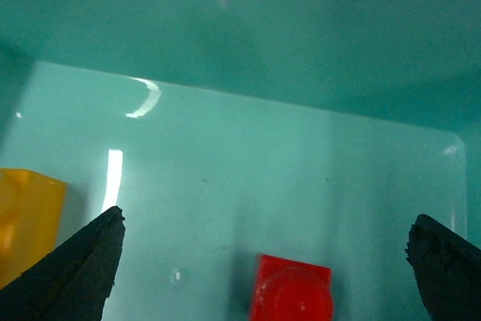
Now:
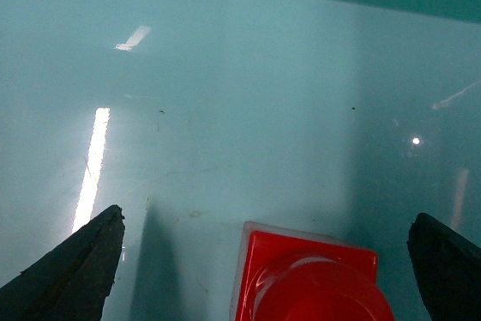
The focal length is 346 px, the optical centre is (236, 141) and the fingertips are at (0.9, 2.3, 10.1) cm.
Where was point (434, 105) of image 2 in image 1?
[383, 178]
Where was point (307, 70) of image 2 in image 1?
[297, 154]
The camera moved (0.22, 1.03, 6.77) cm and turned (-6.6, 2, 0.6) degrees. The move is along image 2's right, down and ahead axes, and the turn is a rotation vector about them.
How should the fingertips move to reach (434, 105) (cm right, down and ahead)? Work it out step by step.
Match in image 1: (383, 178)
Lens distortion: small
Without the rotation = (383, 178) rotated by (6.6, -2, -0.6) degrees = (368, 136)
Disparity in x = 368 - 434 = -66 px
Pixels from centre = 368 - 236 = 132 px
Depth = (focal length * move right - pixels from centre * move ahead) / disparity = (346 * 0.22 - 132 * 6.77) / (-66) = (76.12 - 893.64) / (-66) = -817.52 / (-66) = 12.4 cm
Right of the camera = (x - centre x) * depth / focal length = (434 - 236) * 12.4 / 346 = 7.1 cm
Down from the camera = (y - centre y) * depth / focal length = (105 - 141) * 12.4 / 346 = -1.3 cm
From the fingertips = (right, down, depth) - fingertips = (7.1, -1.3, 12.4) - (0.9, 2.3, 10.1) = (6.2, -3.6, 2.3) cm
If I closed now, would that point be between the fingertips? no
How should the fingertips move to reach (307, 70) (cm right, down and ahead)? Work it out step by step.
Match in image 1: (297, 154)
Lens distortion: small
Without the rotation = (297, 154) rotated by (6.6, -2, -0.6) degrees = (285, 114)
Disparity in y = 114 - 70 = 44 px
Pixels from centre = 114 - 141 = -27 px
Depth = (focal length * move down - pixels from centre * move ahead) / disparity = (346 * 1.03 - (-27) * 6.77) / 44 = (356.38 - (-182.79)) / 44 = 539.17 / 44 = 12.3 cm
Right of the camera = (x - centre x) * depth / focal length = (307 - 236) * 12.3 / 346 = 2.5 cm
Down from the camera = (y - centre y) * depth / focal length = (70 - 141) * 12.3 / 346 = -2.5 cm
From the fingertips = (right, down, depth) - fingertips = (2.5, -2.5, 12.3) - (0.9, 2.3, 10.1) = (1.6, -4.8, 2.2) cm
If I closed now, would that point be between the fingertips? no
